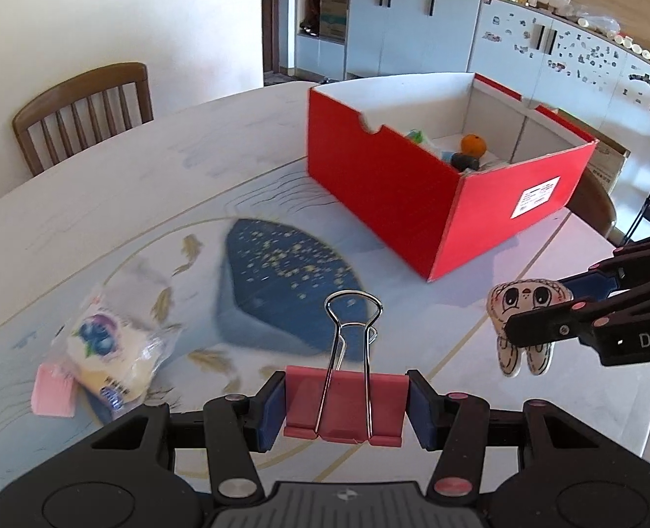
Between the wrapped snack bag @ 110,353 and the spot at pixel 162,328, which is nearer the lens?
wrapped snack bag @ 110,353
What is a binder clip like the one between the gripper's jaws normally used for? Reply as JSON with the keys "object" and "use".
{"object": "binder clip", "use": "holding sheets of paper together"}
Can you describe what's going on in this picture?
A black robot gripper holds a binder clip over a patterned table. On the table are an open box, a small wrapped packet, a pink block and a flat cartoon figure. Chairs and pale cabinets are visible behind.
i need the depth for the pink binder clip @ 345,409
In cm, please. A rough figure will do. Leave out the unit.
13
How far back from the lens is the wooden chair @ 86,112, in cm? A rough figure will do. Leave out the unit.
89
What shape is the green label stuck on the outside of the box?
The label is white, and it's rectangular.
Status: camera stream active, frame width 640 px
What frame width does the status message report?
640 px
